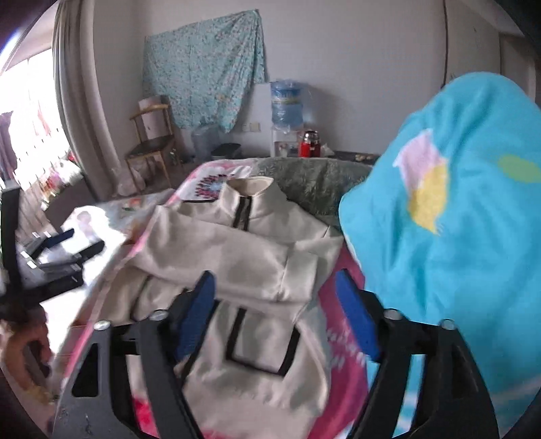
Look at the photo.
Let me know whether the surface at (247, 125) is farther from the camera than 82 cm. Write 1 for yes and 0 for no.
1
Estimate the distance from the camera to the surface at (243, 318). Answer in a sentence.
The estimated depth of the surface at (243, 318) from the camera is 34.0 cm.
Checking: how far is the surface at (236, 125) from my camera right now? Answer in a sentence.
The distance between the lens and the surface at (236, 125) is 171.0 cm.
Compute the depth of the surface at (237, 139) in camera coordinates. Answer in a sentence.
The surface at (237, 139) lies at roughly 179.8 cm from the camera.
